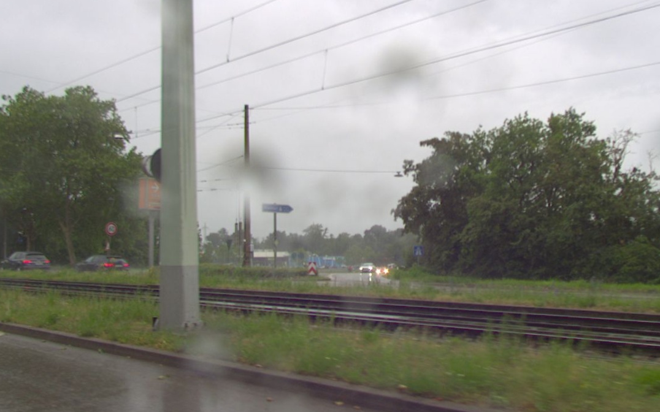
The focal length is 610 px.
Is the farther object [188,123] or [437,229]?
[437,229]

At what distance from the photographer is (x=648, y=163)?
129 ft

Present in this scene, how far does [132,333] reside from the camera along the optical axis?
9909 millimetres

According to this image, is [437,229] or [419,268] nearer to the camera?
[437,229]

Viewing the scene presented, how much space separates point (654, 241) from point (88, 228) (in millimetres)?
60313

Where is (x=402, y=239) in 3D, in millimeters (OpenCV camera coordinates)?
(6292, 2846, 52711)

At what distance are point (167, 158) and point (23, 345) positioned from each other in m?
4.18

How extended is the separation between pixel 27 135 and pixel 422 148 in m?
38.2

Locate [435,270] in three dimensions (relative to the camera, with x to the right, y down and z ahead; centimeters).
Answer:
(882, 519, 5049)

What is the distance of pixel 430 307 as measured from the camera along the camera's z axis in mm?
14998

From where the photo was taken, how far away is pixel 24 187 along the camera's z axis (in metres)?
61.3

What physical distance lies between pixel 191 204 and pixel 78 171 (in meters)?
55.6

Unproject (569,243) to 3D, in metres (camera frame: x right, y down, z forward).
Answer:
(14.51, 2.21, 36.27)

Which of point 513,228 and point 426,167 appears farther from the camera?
point 426,167

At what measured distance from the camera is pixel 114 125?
6916 cm

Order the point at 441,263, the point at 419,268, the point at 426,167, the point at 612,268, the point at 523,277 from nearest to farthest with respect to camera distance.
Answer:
the point at 612,268, the point at 523,277, the point at 441,263, the point at 426,167, the point at 419,268

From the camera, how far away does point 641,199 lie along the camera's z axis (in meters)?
38.3

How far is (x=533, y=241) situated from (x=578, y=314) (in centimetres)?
2660

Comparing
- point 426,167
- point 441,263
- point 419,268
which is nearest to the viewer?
point 441,263

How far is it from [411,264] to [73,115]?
36474mm

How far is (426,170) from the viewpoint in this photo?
4935 cm

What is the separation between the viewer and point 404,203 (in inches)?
1999

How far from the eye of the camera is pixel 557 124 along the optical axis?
43.4 meters
